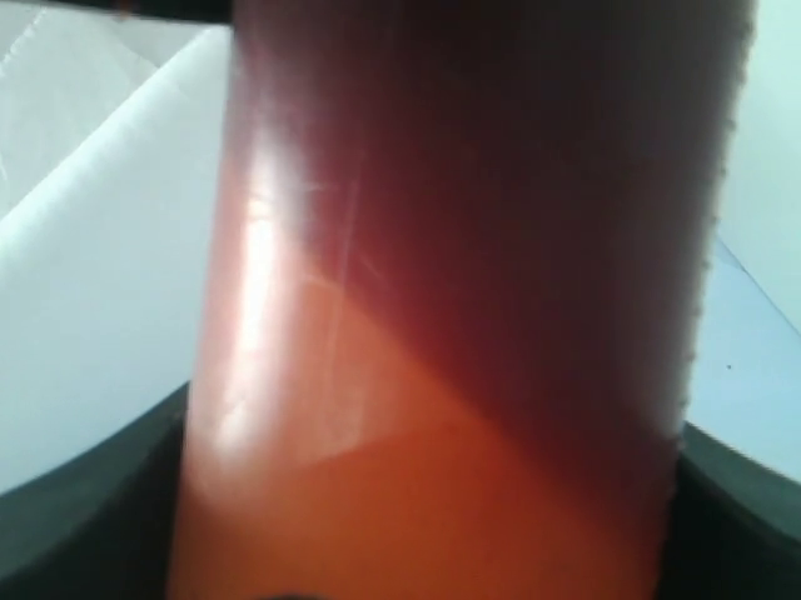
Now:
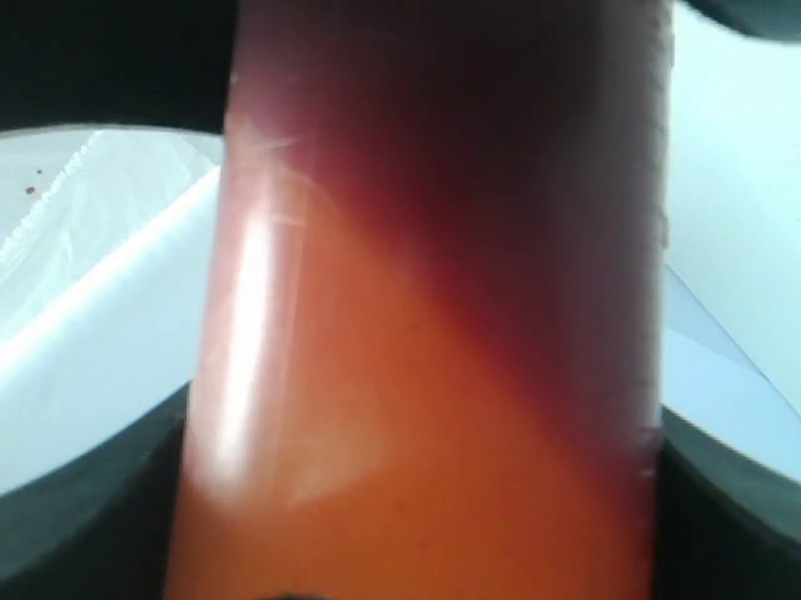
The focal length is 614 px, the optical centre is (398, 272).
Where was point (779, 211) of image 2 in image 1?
[770, 106]
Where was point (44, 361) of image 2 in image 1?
out of view
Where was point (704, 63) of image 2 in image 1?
out of view
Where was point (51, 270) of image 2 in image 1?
out of view
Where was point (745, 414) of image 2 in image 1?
[723, 314]
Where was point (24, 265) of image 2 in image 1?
out of view
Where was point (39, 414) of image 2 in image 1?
out of view
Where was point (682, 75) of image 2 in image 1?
out of view
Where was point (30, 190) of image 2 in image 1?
out of view
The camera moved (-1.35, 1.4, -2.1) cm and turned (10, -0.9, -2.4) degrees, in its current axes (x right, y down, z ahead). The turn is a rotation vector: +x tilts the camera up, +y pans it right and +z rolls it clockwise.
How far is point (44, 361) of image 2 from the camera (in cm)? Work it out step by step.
Match in image 1: out of view, so can't triangulate
Depth by eye: about 33.9 cm
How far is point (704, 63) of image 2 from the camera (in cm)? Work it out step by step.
Match in image 1: out of view, so can't triangulate
Depth by eye: about 33.3 cm
